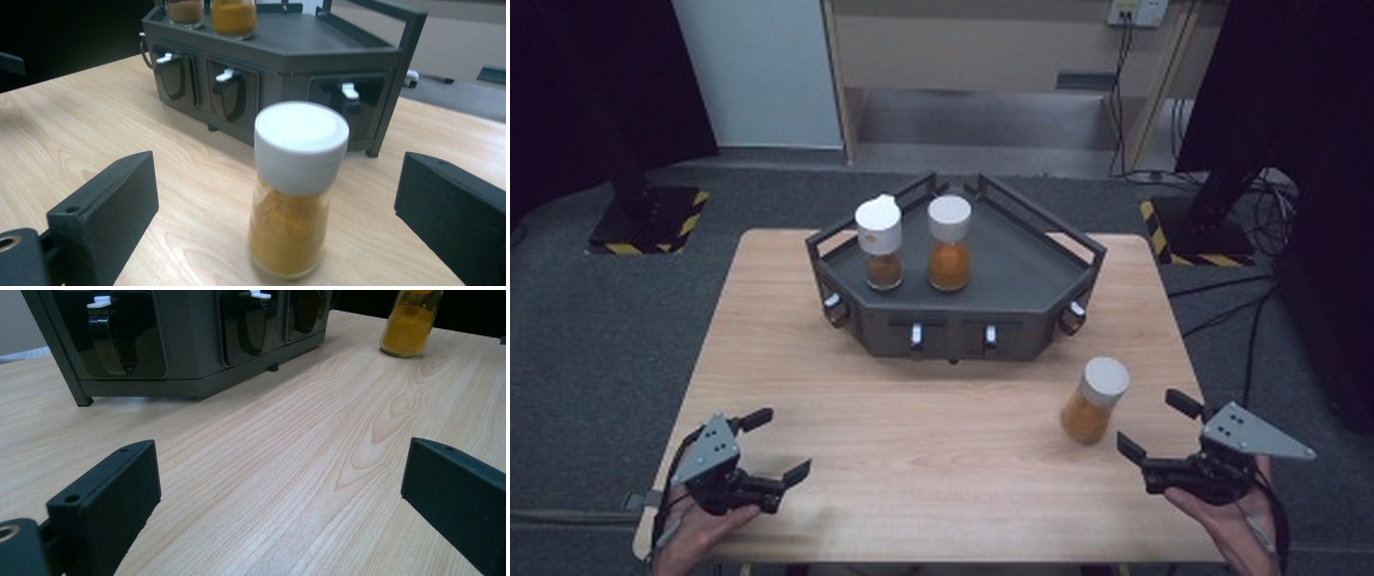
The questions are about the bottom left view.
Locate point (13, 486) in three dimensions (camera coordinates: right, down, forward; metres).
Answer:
(-0.181, 0.040, 0.195)

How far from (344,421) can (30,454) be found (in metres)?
0.29

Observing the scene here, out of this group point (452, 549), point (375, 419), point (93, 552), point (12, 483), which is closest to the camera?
point (93, 552)

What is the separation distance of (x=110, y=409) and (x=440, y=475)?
0.30 metres

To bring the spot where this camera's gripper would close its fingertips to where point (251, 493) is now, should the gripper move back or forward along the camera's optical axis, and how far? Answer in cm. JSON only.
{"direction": "forward", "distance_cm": 7.8}

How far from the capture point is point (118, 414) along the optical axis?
0.28 meters

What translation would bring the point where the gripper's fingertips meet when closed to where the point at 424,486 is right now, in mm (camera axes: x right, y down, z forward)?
(48, 10, -27)

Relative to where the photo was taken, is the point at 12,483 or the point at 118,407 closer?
the point at 12,483

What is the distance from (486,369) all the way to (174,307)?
0.44 meters

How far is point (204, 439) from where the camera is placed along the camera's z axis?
0.24 meters

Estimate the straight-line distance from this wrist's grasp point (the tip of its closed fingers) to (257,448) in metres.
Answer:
0.12

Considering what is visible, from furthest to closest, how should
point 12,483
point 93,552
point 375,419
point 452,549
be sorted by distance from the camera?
point 375,419
point 12,483
point 452,549
point 93,552

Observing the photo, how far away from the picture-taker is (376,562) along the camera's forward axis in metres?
0.15

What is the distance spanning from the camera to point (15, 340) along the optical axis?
1.15 meters

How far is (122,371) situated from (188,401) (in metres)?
0.07

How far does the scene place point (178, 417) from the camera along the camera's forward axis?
271 millimetres

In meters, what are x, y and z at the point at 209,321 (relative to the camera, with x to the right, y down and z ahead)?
(-0.043, -0.109, 0.251)

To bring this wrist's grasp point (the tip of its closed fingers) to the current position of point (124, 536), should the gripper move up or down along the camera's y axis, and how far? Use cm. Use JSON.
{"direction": "down", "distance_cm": 2.2}

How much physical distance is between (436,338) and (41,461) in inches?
25.20

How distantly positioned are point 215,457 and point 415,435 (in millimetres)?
191

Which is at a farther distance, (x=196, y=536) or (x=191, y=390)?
(x=191, y=390)

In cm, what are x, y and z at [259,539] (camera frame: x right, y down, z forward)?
(0.4, 6.6, 16.2)

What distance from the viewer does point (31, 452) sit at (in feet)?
0.74

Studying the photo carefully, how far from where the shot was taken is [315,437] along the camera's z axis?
0.809 feet

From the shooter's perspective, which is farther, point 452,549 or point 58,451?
point 58,451

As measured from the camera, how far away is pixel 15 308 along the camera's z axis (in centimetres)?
110.1

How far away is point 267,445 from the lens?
23.5 centimetres
